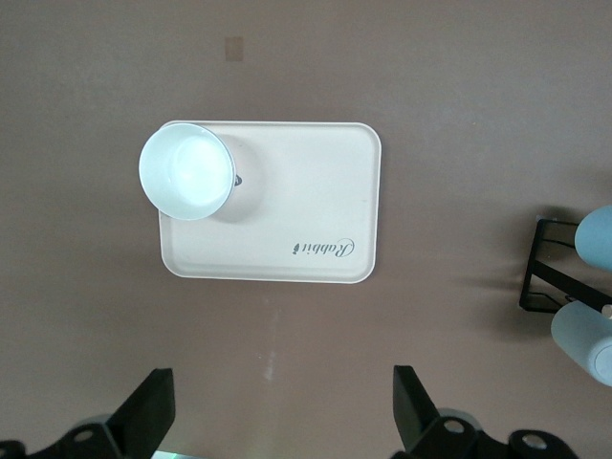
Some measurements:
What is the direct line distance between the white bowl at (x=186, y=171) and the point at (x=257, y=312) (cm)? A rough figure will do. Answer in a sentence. The real-world distance between the white bowl at (x=186, y=171) and the point at (x=257, y=312) is approximately 23 centimeters.
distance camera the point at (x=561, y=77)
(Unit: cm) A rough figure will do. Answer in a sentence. From the lens, the point at (x=561, y=77) is about 47 centimeters away.
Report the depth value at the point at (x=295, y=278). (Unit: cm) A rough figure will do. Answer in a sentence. The camera is separated from the point at (x=295, y=278) by 54 centimeters.
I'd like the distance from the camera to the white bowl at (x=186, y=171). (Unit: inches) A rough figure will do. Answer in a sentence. In this image, the depth of the white bowl at (x=186, y=171) is roughly 20 inches.
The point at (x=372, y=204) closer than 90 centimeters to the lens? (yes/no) yes
